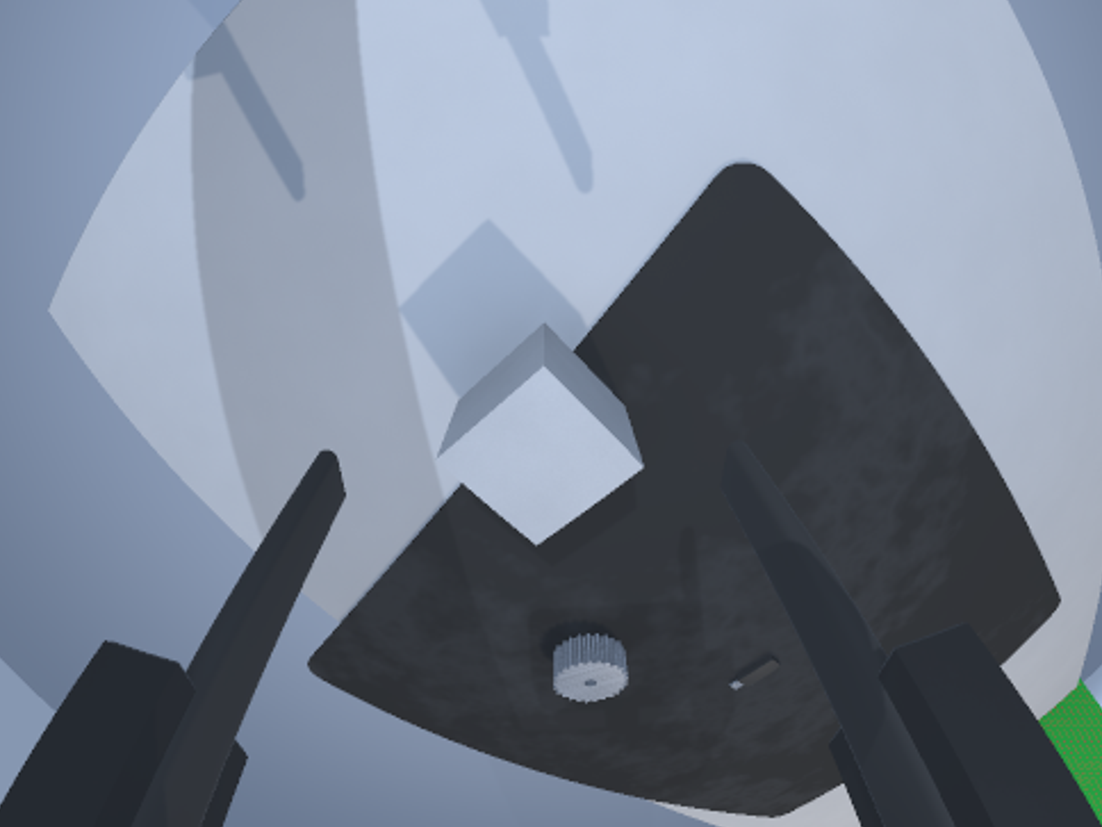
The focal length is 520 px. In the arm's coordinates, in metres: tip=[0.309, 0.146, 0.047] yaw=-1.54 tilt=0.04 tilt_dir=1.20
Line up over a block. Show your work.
Block: at (540, 438)
Where the gripper would land: (536, 409)
Gap right in the image ≈ 0.002 m
Gap up in the image ≈ -0.010 m
Image right, in the arm's axes = (cos(yaw), sin(yaw)) = (cos(-1.54), sin(-1.54)) = (0.031, -1.000)
Image up, in the arm's axes = (-sin(yaw), cos(yaw)) = (1.000, 0.031)
Move = gap right * image right + gap up * image up = 0.002 * (0.031, -1.000) + (-0.010) * (1.000, 0.031) = (-0.010, -0.002) m
Goal = tip + move = (0.309, 0.146) + (-0.010, -0.002) = (0.299, 0.144) m
Length of the move = sqrt((-0.010)^2 + (-0.002)^2) = 0.010 m
Lined up before the move (within 0.02 m)? 0.010 < 0.02, so yes
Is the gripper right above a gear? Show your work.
Gear: at (590, 668)
Where the gripper would land: (536, 409)
Gap right in the image ≈ 0.027 m
Gap up in the image ≈ -0.168 m
Image right, in the arm's axes = (cos(yaw), sin(yaw)) = (cos(-1.54), sin(-1.54)) = (0.031, -1.000)
Image up, in the arm's axes = (-sin(yaw), cos(yaw)) = (1.000, 0.031)
Move = gap right * image right + gap up * image up = 0.027 * (0.031, -1.000) + (-0.168) * (1.000, 0.031) = (-0.167, -0.032) m
Goal = tip + move = (0.309, 0.146) + (-0.167, -0.032) = (0.142, 0.114) m
Length of the move = sqrt((-0.167)^2 + (-0.032)^2) = 0.170 m
Lined up (within 0.02 m)? 0.170 >= 0.02, so no
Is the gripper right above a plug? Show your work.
Plug: at (757, 673)
Where the gripper would land: (536, 409)
Gap right in the image ≈ 0.137 m
Gap up in the image ≈ -0.210 m
Image right, in the arm's axes = (cos(yaw), sin(yaw)) = (cos(-1.54), sin(-1.54)) = (0.031, -1.000)
Image up, in the arm's axes = (-sin(yaw), cos(yaw)) = (1.000, 0.031)
Move = gap right * image right + gap up * image up = 0.137 * (0.031, -1.000) + (-0.210) * (1.000, 0.031) = (-0.206, -0.144) m
Goal = tip + move = (0.309, 0.146) + (-0.206, -0.144) = (0.103, 0.002) m
Length of the move = sqrt((-0.206)^2 + (-0.144)^2) = 0.251 m
Lined up (within 0.02 m)? 0.251 >= 0.02, so no
